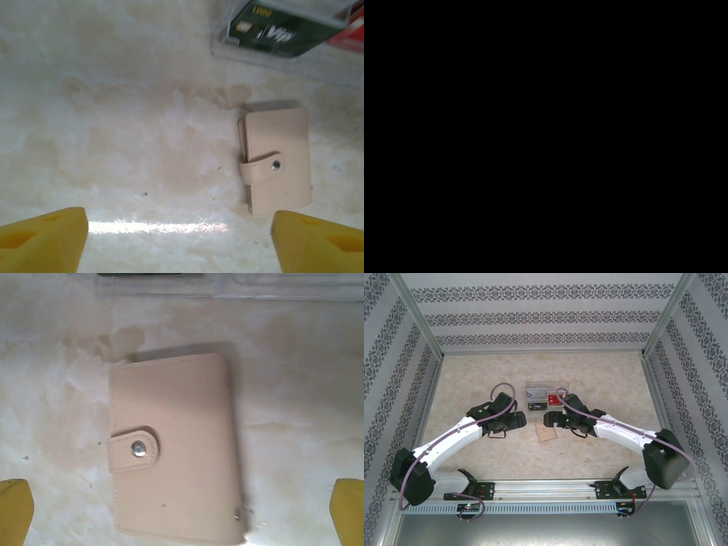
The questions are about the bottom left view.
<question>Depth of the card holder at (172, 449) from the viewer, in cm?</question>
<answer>Roughly 17.2 cm from the viewpoint.</answer>
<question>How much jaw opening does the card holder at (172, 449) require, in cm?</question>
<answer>Maybe 8.0 cm.</answer>
